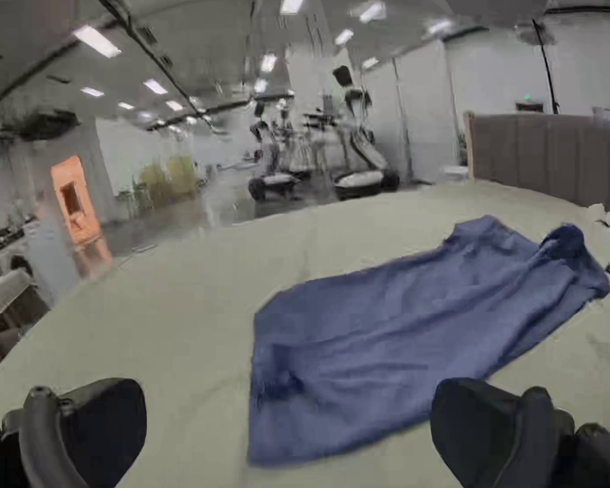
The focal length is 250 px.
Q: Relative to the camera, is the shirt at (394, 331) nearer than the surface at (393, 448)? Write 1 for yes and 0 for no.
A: 0
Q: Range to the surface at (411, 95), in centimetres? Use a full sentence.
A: The surface at (411, 95) is at a depth of 277.3 centimetres.
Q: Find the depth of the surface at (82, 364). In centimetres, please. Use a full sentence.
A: The z-distance from the camera to the surface at (82, 364) is 32.3 centimetres.
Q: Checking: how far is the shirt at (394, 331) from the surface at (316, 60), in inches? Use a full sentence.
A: Going straight from the shirt at (394, 331) to the surface at (316, 60) covers 256.3 inches.
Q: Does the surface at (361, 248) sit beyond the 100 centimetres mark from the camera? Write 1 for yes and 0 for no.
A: 0
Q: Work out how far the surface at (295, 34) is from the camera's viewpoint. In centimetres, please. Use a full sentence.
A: Relative to the camera, the surface at (295, 34) sits at a depth of 472.8 centimetres.
